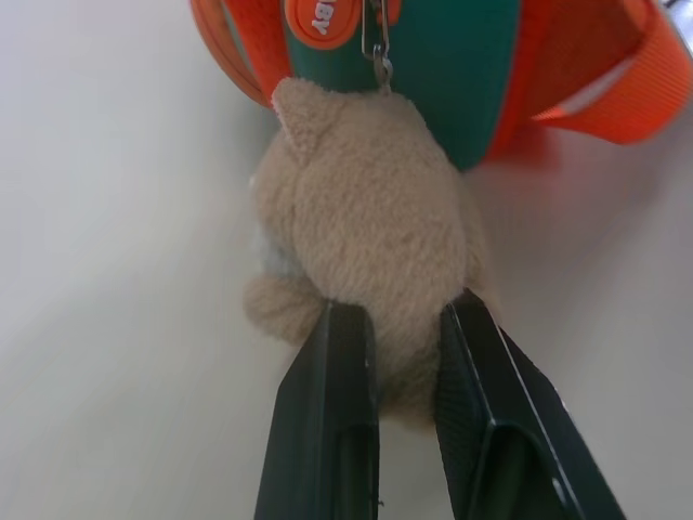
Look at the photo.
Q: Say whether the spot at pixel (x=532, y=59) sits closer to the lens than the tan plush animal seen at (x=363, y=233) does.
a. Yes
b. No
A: b. No
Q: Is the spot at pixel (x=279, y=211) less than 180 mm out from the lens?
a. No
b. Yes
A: b. Yes
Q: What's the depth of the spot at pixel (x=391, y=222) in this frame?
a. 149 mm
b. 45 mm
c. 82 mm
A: c. 82 mm
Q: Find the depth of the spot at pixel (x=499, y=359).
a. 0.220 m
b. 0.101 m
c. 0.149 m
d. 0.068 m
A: d. 0.068 m
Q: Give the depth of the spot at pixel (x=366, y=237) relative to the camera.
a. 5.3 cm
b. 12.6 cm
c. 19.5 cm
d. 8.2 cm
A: d. 8.2 cm
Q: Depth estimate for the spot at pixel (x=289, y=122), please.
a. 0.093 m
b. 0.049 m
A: a. 0.093 m
